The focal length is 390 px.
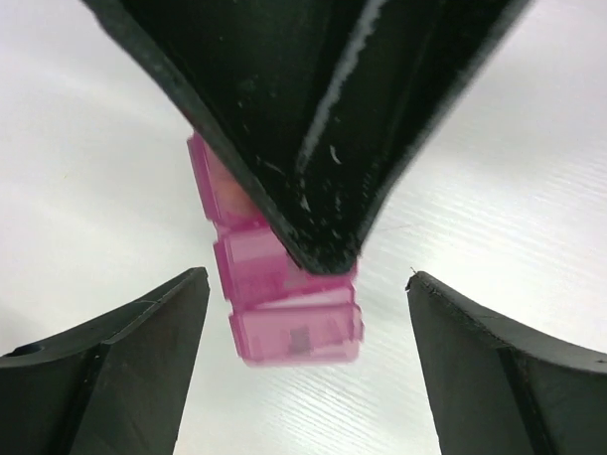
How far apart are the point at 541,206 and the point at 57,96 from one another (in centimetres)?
32.5

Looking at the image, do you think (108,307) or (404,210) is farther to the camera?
(108,307)

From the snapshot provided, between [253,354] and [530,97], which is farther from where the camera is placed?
[530,97]

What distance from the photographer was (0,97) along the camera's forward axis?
0.922 ft

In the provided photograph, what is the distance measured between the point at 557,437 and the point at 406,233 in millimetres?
177

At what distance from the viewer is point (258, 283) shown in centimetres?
10.5

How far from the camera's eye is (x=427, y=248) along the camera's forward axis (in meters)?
0.232

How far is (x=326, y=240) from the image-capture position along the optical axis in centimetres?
9.3

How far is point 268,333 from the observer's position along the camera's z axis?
11.7 cm

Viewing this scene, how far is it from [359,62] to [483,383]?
73mm

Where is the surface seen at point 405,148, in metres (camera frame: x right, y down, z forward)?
(0.021, -0.016, 0.080)

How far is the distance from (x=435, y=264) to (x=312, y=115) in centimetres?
18.2

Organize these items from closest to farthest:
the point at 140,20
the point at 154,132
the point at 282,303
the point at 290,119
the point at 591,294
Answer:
the point at 140,20 → the point at 290,119 → the point at 282,303 → the point at 591,294 → the point at 154,132

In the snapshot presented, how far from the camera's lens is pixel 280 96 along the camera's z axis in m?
0.068

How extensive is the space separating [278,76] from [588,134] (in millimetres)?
222

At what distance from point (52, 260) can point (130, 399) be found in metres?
0.240

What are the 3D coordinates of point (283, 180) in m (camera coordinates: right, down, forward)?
(-0.004, -0.010, 0.079)

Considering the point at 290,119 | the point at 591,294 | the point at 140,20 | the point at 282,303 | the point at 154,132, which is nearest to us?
the point at 140,20

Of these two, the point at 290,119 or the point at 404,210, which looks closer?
the point at 290,119

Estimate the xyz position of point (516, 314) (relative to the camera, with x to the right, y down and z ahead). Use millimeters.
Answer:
(124, 51, 225)

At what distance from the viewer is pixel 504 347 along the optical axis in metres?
0.079

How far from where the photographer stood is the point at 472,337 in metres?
0.091

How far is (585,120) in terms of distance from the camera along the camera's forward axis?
214 mm
